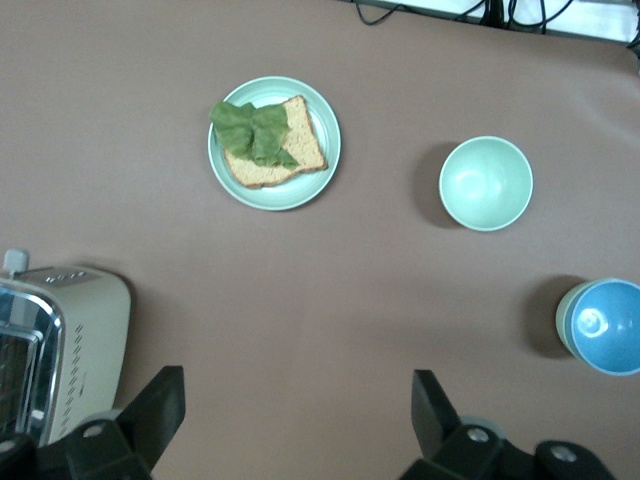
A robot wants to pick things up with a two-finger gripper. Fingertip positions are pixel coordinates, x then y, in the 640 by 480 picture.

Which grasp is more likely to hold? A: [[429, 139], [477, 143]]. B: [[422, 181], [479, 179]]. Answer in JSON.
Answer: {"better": "B", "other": "finger_hits_object"}

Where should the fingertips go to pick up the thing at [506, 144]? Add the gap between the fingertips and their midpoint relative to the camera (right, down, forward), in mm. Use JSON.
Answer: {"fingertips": [[439, 154], [474, 178]], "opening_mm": 63, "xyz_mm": [201, -117, 582]}

